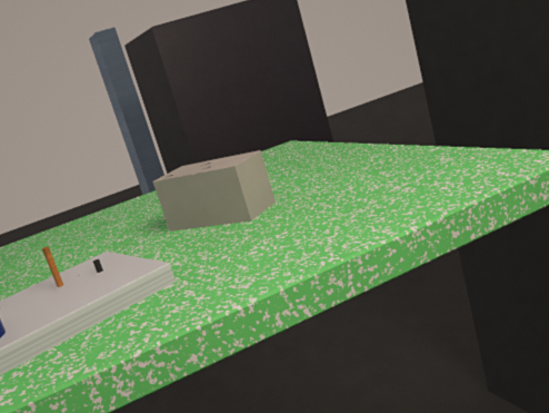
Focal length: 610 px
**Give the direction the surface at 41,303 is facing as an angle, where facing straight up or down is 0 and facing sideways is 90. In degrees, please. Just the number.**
0

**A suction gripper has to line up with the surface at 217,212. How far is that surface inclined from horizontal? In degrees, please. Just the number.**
90

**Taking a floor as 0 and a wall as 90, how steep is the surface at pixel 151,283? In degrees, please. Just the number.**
90

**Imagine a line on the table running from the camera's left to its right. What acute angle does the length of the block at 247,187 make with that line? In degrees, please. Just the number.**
27

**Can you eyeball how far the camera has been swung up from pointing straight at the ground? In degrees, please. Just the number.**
76

